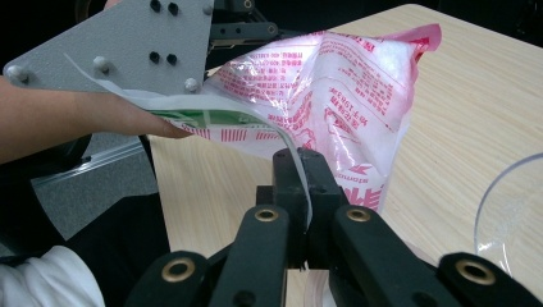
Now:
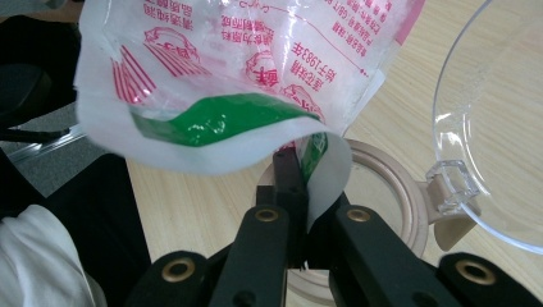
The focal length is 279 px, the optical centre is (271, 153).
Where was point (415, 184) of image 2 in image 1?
hidden
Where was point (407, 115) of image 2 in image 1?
[434, 195]
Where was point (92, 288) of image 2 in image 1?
out of view
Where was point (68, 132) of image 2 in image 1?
[89, 160]
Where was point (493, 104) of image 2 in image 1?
[519, 191]
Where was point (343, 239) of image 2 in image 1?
on the gripper
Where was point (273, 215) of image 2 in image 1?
on the gripper
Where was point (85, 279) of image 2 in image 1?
out of view
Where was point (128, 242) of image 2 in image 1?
hidden
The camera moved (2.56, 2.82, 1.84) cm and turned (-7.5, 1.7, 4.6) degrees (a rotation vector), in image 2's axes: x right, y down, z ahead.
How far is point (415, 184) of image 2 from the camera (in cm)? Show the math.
Match in image 1: hidden, so can't triangulate
Estimated depth: about 12.9 cm
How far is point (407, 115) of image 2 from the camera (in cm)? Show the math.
Match in image 1: (434, 195)
Lens distortion: small
Without the rotation = (434, 195) rotated by (7.5, -1.7, -4.6) degrees = (423, 145)
Shift in y = 145 - 115 = 30 px
Pixels from centre = 145 - 153 = -8 px
Depth = (focal length * move down - pixels from centre * move ahead) / shift = (279 * 2.82 - (-8) * 1.84) / 30 = (786.78 - (-14.72)) / 30 = 801.5 / 30 = 26.7 cm
